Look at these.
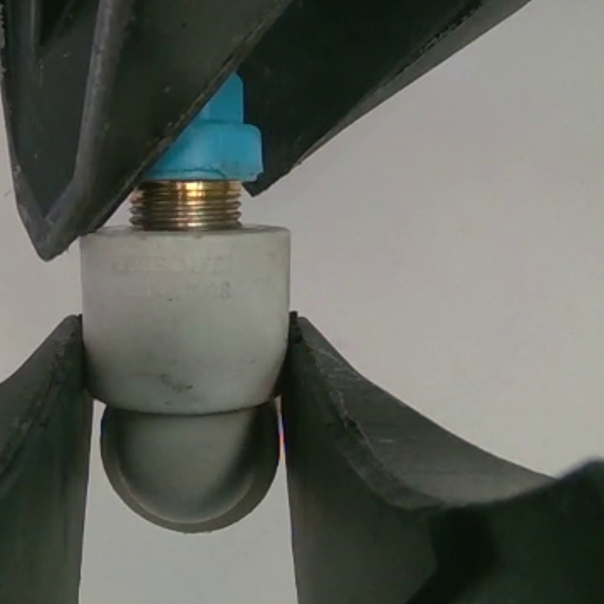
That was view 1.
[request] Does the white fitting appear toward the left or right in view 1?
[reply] left
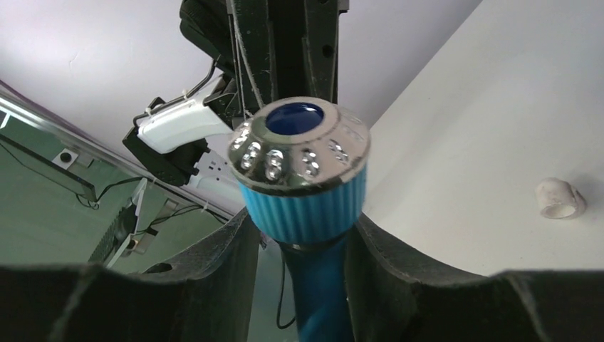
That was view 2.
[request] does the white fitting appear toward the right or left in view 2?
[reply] right
